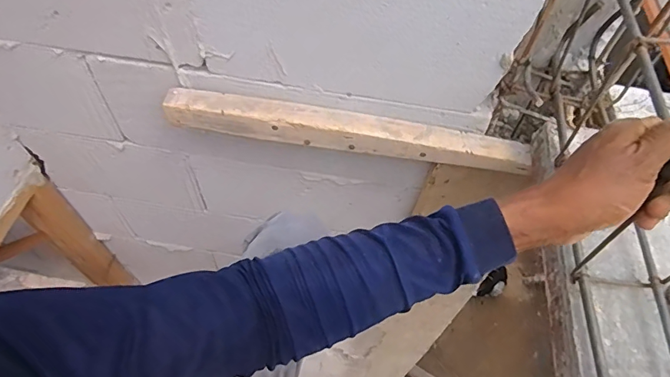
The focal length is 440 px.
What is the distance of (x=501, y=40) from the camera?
0.519 metres

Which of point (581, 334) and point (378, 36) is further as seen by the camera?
point (378, 36)

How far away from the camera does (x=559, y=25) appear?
0.598m

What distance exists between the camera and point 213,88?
661mm

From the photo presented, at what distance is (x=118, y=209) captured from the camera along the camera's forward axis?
108.0 cm

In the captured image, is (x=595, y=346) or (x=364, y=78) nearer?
(x=595, y=346)

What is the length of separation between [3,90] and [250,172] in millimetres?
437

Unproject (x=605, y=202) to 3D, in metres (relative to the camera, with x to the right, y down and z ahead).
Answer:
(0.192, 0.010, 0.314)

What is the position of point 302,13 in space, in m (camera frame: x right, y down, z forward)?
(-0.039, -0.211, 0.534)

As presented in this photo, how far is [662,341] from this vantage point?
0.436 meters

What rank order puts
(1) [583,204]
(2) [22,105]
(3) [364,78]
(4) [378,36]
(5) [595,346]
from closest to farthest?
(1) [583,204]
(5) [595,346]
(4) [378,36]
(3) [364,78]
(2) [22,105]

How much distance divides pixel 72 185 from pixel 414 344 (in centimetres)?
113.1

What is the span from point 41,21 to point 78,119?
21.7 centimetres

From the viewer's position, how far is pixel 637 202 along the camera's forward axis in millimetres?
313

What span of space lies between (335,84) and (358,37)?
84 millimetres

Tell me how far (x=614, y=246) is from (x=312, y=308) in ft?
1.164

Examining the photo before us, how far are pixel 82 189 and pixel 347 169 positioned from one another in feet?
2.088

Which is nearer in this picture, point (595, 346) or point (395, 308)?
point (395, 308)

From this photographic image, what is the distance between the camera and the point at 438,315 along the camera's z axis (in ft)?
4.087

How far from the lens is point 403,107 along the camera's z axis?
637 millimetres

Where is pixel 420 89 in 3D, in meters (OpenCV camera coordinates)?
(0.118, -0.136, 0.609)

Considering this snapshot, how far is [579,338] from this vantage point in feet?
1.440

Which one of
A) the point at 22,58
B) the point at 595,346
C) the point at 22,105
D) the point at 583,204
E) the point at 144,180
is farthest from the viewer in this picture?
the point at 144,180
